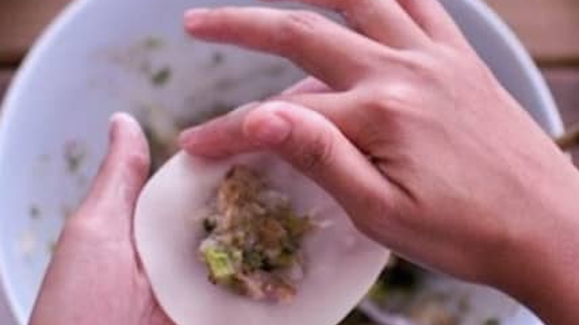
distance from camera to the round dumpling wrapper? I'd say 71.7 cm.
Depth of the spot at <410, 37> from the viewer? Roughly 69.7 cm.
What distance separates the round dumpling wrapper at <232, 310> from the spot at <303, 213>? It comes to 4.4 cm.
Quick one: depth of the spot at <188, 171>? 71.9 cm from the camera.
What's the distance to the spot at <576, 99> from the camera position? I'd estimate 81.2 cm.
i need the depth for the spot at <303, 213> The depth is 72.3 cm.
